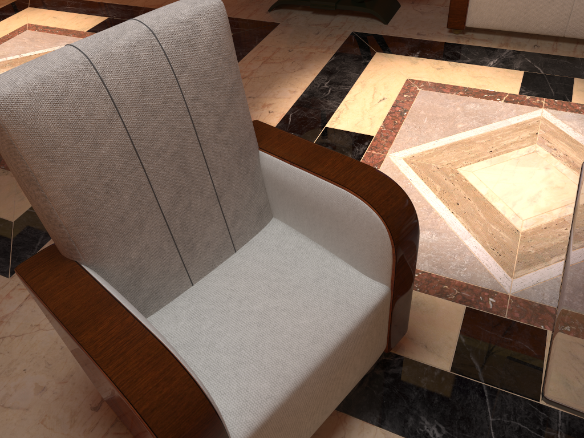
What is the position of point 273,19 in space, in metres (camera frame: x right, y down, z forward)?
(-0.12, -1.20, 3.39)

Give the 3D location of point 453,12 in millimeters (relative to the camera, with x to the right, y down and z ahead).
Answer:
(932, -1072, 2912)

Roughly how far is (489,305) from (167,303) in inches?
39.3

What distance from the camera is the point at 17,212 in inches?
83.2

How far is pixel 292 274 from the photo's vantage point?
4.14 ft

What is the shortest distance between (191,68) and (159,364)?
0.60 metres

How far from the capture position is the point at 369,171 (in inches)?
47.4

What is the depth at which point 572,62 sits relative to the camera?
268 cm

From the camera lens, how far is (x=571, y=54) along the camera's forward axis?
2740 millimetres

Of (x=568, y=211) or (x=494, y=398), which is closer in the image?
(x=494, y=398)

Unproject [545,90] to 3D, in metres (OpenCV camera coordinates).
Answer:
(1.25, -0.54, 2.50)

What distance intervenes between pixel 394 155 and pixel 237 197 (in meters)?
1.10

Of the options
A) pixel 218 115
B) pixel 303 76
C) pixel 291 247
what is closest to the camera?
pixel 218 115

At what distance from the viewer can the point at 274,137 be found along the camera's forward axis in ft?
4.51

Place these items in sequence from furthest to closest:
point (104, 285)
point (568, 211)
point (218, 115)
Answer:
1. point (568, 211)
2. point (218, 115)
3. point (104, 285)

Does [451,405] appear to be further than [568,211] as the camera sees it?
No

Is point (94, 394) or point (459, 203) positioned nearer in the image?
point (94, 394)

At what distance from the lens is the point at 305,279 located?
1.25 meters

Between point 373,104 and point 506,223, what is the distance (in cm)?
95

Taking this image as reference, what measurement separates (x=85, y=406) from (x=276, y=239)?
2.43ft

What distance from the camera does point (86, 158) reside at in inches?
38.6

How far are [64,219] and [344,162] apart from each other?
2.11 ft

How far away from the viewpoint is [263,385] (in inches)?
42.0
